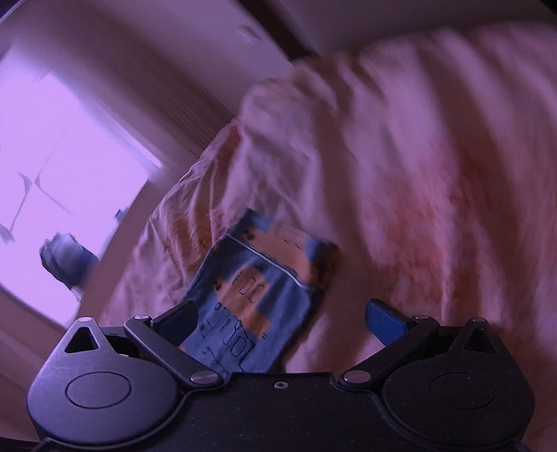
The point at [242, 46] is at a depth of 2.7 feet.
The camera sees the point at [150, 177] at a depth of 4.6 feet.
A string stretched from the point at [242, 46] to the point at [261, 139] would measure 2.6 feet.
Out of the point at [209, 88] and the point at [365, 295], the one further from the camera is the point at [209, 88].
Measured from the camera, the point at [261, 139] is 1.2 feet away.
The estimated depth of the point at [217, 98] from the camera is 4.3 feet.
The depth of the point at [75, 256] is 4.4 feet.
